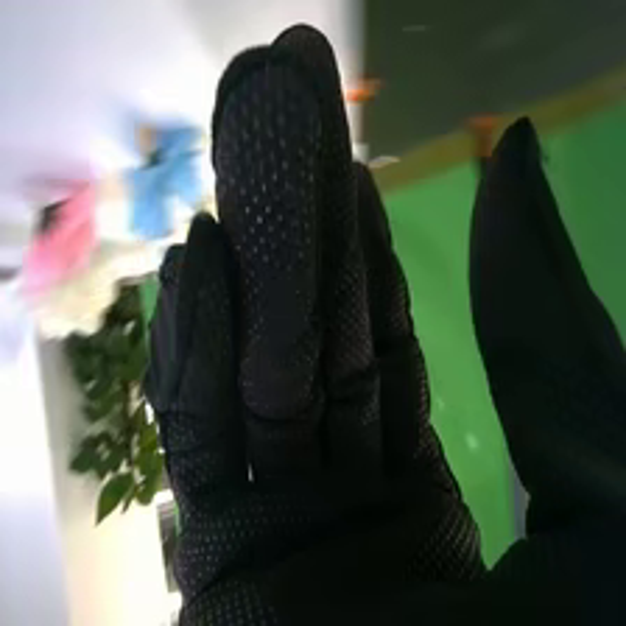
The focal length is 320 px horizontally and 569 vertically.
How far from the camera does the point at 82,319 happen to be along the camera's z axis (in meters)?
0.261

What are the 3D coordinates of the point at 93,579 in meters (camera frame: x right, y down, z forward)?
(-1.893, 1.288, 2.661)

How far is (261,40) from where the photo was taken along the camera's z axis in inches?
5.29

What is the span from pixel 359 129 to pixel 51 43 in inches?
7.14

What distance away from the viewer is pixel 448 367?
1.042 meters

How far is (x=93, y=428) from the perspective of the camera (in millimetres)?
2737

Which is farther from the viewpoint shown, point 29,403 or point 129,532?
point 129,532

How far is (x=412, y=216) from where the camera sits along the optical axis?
1029mm

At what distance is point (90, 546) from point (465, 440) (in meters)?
3.035

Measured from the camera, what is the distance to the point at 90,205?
0.182m

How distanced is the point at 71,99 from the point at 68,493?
125.16 inches

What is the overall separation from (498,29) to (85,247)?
0.248 meters

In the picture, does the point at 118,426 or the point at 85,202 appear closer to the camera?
the point at 85,202

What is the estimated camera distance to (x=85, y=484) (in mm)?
2663

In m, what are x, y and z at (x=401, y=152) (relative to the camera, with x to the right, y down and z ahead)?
(0.084, -0.089, 0.314)

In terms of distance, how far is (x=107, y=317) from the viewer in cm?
273.6

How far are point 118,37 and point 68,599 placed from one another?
3269mm

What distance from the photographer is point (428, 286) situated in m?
1.035

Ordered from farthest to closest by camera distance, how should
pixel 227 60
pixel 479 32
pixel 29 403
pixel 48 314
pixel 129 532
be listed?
pixel 129 532
pixel 29 403
pixel 48 314
pixel 479 32
pixel 227 60

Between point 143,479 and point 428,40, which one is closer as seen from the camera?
point 428,40

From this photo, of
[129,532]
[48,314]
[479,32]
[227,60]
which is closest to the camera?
[227,60]

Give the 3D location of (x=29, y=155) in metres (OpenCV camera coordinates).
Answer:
(-0.140, -0.043, 0.153)

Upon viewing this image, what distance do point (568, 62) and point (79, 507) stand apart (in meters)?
3.359
